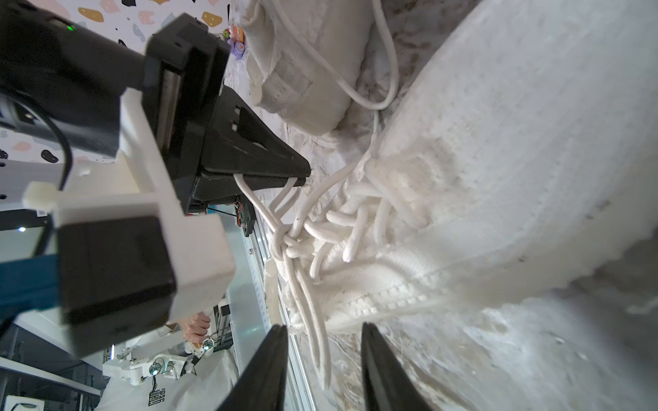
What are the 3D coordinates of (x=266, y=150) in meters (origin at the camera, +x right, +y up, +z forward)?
(-0.035, 0.030, 0.140)

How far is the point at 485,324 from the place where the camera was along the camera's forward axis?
0.111 metres

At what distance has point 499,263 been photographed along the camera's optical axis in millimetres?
79

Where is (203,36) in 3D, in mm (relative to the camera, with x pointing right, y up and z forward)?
(-57, 74, 109)

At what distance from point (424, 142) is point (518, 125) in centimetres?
2.8

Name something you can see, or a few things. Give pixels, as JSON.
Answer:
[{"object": "slack lace", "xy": [394, 71]}]

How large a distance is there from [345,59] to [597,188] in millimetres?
136

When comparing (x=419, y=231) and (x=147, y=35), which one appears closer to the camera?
(x=419, y=231)

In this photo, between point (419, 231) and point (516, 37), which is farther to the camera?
point (419, 231)

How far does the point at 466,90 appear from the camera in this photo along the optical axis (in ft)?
0.250

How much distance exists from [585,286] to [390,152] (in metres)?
0.082

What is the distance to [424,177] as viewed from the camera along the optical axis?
0.089 metres

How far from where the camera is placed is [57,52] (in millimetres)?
99

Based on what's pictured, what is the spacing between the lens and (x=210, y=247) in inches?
3.14

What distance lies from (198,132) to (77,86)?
52 millimetres

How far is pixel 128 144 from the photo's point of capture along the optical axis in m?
0.098

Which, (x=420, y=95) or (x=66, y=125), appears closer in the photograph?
(x=420, y=95)

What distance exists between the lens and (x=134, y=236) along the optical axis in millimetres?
70
